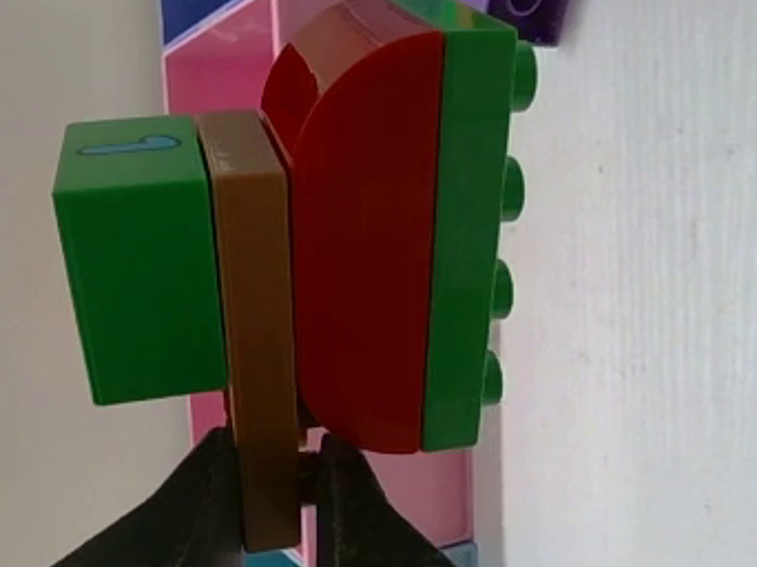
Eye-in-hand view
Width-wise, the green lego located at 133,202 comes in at 1.9 cm.
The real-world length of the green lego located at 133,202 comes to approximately 4.1 cm.
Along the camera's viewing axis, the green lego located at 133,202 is 10.8 cm out.
